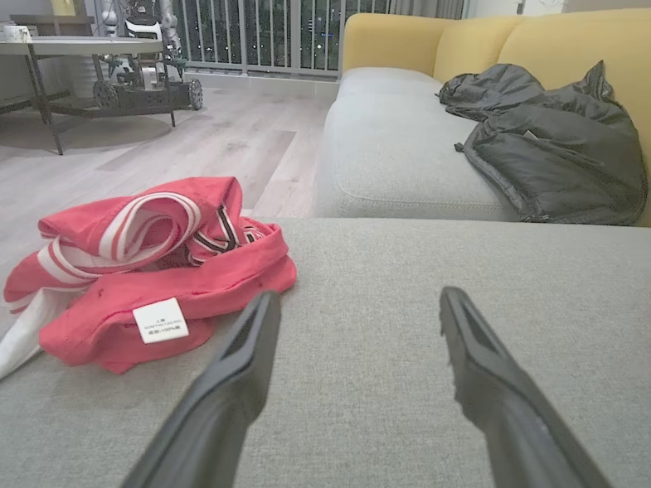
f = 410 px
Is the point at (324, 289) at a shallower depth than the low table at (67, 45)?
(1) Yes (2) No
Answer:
1
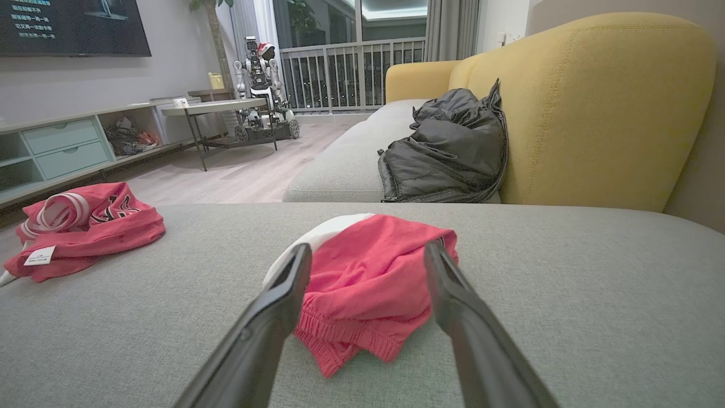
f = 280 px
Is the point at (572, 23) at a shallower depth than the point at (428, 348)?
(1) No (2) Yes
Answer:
1
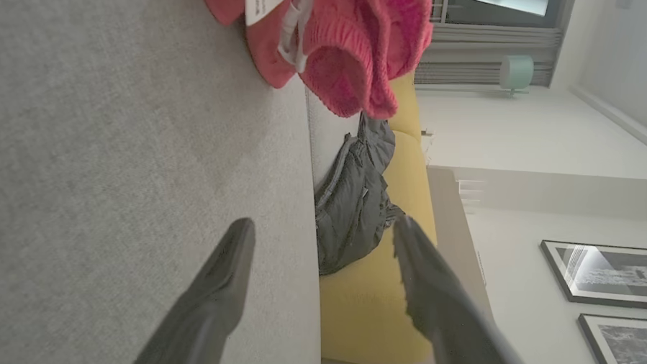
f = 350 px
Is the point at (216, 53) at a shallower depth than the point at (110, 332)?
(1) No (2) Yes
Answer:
1
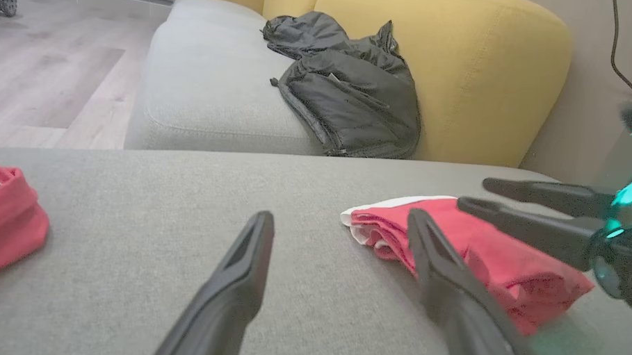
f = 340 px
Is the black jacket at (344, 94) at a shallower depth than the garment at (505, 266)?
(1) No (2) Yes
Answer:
1
